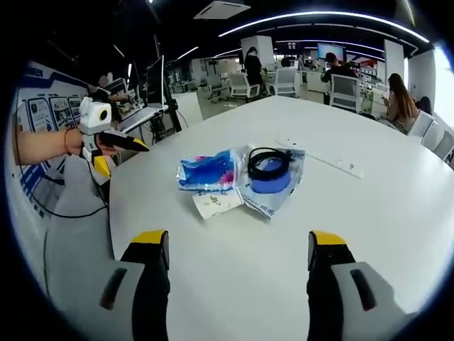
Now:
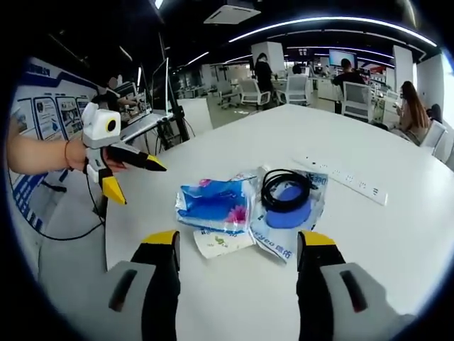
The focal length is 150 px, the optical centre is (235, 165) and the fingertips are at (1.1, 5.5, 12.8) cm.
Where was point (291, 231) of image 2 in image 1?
[274, 196]
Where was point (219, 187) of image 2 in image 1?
[212, 158]
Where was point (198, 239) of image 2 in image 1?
[196, 200]
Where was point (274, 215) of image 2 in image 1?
[259, 183]
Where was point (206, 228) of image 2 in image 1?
[202, 190]
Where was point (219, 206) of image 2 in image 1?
[213, 173]
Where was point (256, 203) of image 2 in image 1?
[243, 172]
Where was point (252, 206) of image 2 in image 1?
[238, 170]
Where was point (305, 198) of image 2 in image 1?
[285, 170]
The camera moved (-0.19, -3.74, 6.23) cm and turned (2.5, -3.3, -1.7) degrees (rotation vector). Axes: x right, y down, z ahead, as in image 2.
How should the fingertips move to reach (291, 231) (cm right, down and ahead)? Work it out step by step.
In image 1: (274, 196)
Lens distortion: too large to triangulate
Estimated depth: about 22.9 cm
Right of the camera: about 9.7 cm
Down from the camera: about 11.4 cm
From the fingertips = (right, down, depth) - fingertips = (9.7, 11.4, 22.9) - (1.1, 5.5, 12.8) = (8.6, 5.9, 10.1) cm
If I closed now, would that point be between the fingertips? no
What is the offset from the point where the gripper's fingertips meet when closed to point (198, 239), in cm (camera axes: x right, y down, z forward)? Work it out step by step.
In image 1: (196, 200)
Lens distortion: too large to triangulate
Estimated depth: about 19.8 cm
Right of the camera: about -5.4 cm
Down from the camera: about 10.8 cm
From the fingertips = (right, down, depth) - fingertips = (-5.4, 10.8, 19.8) - (1.1, 5.5, 12.8) = (-6.5, 5.3, 7.0) cm
If I closed now, would that point be between the fingertips? no
